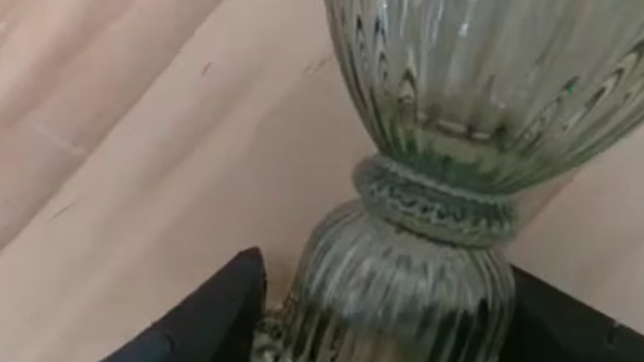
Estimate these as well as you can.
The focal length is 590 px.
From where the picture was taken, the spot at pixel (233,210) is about 4 in away.
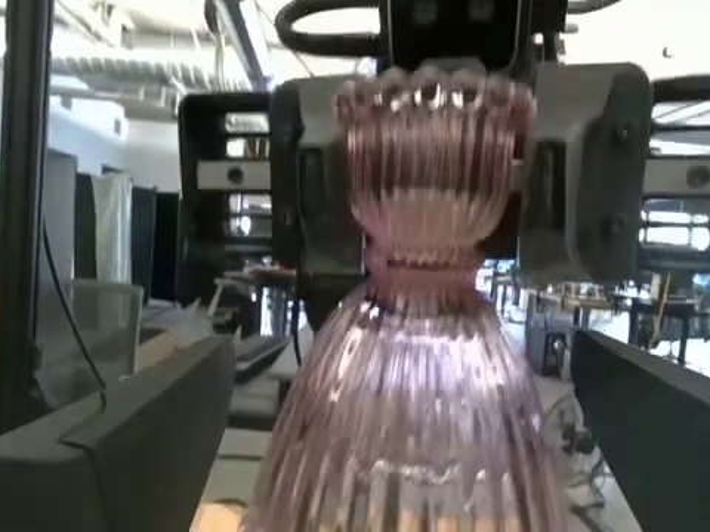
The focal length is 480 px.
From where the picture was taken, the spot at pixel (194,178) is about 6 in away.
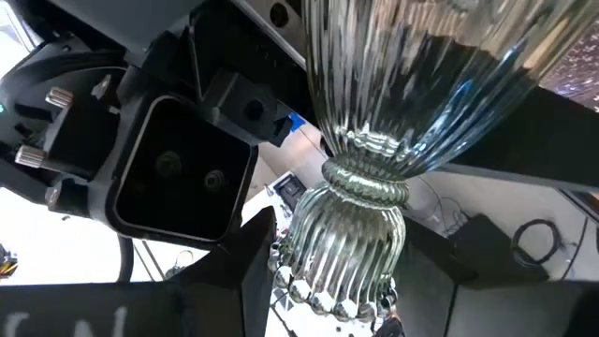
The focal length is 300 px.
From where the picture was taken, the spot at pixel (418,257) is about 3 in away.
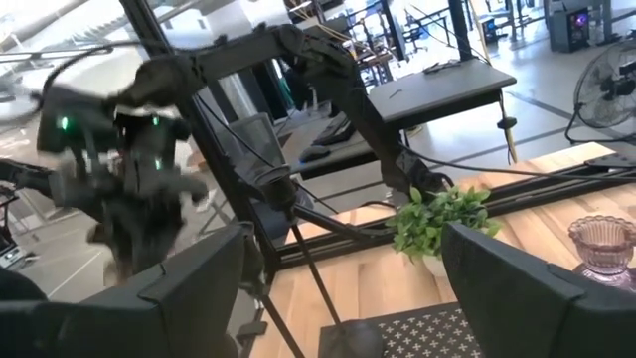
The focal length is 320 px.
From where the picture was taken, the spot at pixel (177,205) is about 13 in away.
